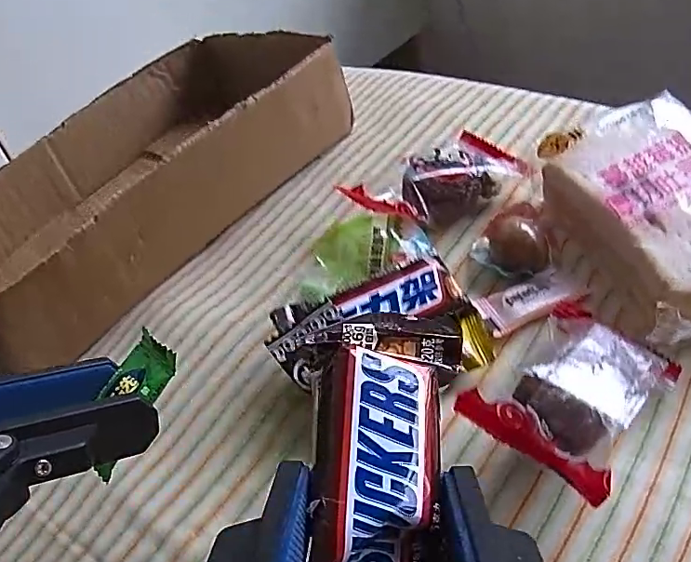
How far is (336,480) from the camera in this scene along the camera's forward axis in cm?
10.8

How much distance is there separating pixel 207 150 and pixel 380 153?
108 millimetres

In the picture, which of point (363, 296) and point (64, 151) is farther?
point (64, 151)

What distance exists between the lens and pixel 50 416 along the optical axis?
0.450 feet

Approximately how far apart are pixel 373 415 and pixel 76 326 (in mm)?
203

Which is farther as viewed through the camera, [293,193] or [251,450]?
[293,193]

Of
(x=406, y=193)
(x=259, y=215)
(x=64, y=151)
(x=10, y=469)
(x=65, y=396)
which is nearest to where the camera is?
(x=10, y=469)

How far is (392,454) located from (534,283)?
0.15m

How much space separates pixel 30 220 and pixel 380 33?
55.1 centimetres

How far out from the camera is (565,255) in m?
0.25

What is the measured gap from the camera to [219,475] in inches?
8.14

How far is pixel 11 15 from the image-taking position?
14.92 inches

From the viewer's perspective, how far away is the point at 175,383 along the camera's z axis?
9.69 inches

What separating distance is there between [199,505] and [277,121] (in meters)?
0.21

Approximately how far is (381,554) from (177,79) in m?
0.42

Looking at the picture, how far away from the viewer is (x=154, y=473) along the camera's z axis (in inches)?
8.43

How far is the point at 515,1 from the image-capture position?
2.238 ft

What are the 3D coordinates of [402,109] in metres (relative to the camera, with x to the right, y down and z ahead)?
(0.037, -0.115, 0.369)

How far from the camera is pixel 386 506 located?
10.5 centimetres

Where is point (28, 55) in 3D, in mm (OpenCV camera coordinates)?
(-267, -196, 405)

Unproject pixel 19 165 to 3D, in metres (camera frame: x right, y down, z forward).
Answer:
(-0.234, -0.088, 0.360)

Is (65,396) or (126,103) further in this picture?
(126,103)

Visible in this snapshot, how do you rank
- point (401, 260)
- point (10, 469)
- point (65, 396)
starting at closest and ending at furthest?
point (10, 469), point (65, 396), point (401, 260)
